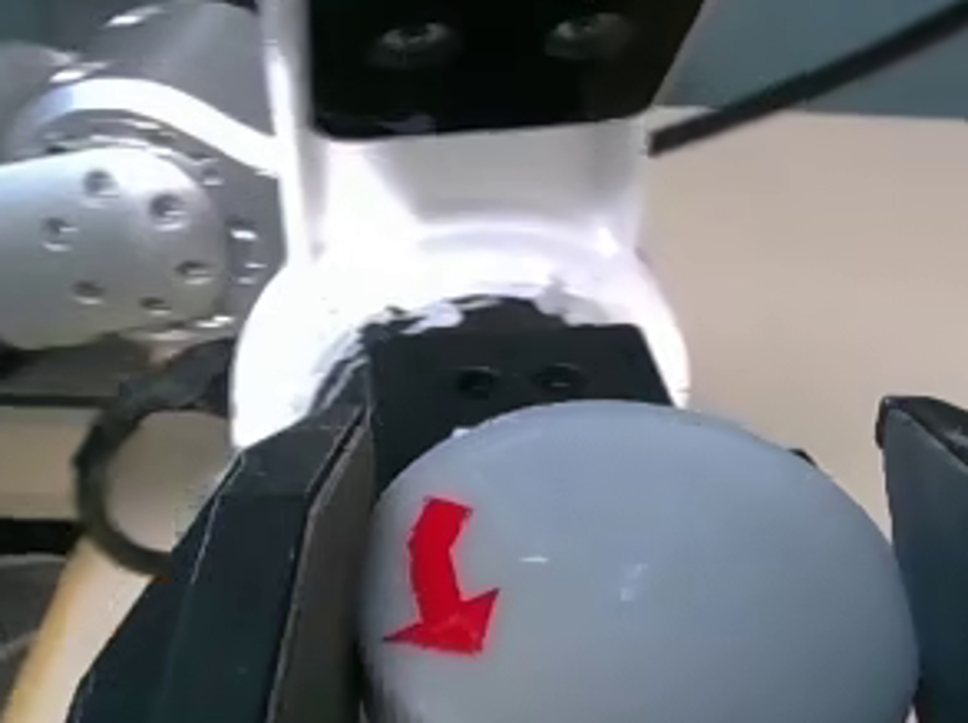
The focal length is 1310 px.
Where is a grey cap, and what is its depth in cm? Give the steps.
Position in the image: (642, 645)
Endpoints: (365, 598), (912, 689)
Size in pixels = √((912 − 365)² + (689 − 598)²) = 555 px
Physical size ≈ 4.7 cm
Distance from the camera = focal length × physical size / size in pixels = 1310 × 4.7 / 555 = 11.1 cm
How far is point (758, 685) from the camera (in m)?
0.104
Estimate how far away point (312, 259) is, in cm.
19.5
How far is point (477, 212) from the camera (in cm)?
19.6
